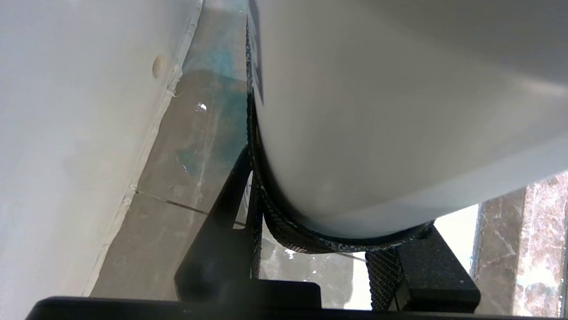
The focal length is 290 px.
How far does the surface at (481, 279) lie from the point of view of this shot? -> It's roughly 25.2 centimeters from the lens.
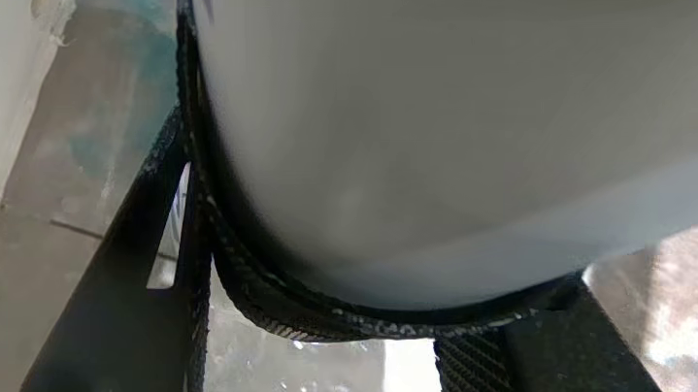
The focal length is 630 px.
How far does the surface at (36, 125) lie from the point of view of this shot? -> It's roughly 29.4 centimeters from the lens.
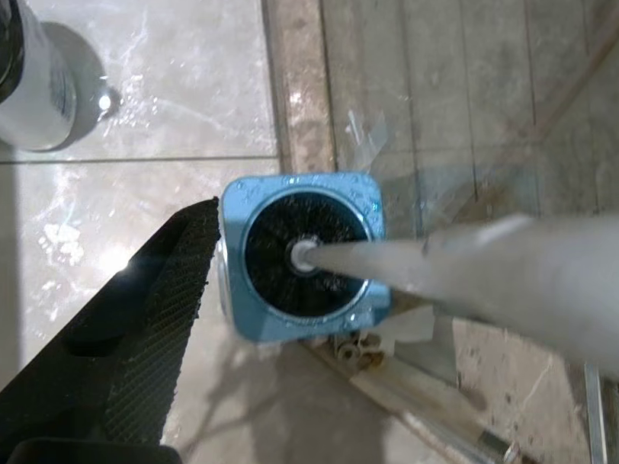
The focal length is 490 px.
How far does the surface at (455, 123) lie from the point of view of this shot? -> It's roughly 50.1 centimeters from the lens.
